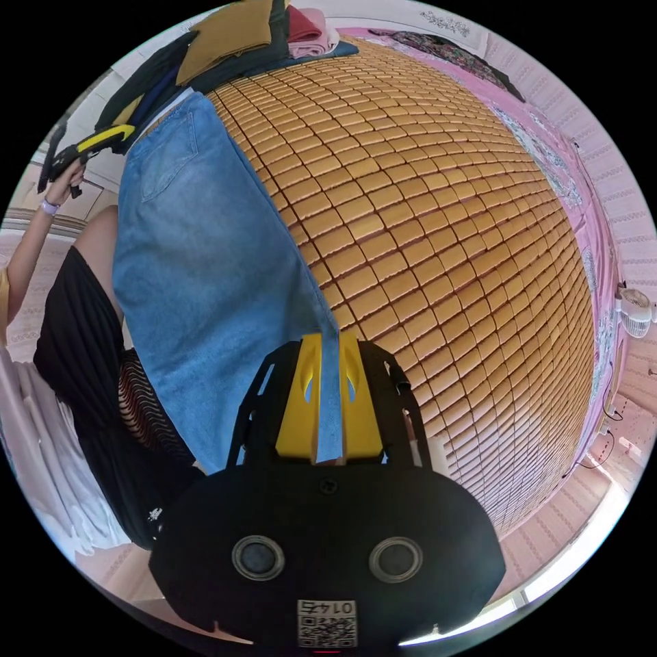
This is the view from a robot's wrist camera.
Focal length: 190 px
* **the spot at pixel (423, 175) to the spot at pixel (233, 335) dist (m):** 0.341
* **the spot at pixel (211, 293) range from camera (m):** 0.204
* **distance between the spot at pixel (285, 314) and the spot at pixel (211, 293) (m):** 0.098
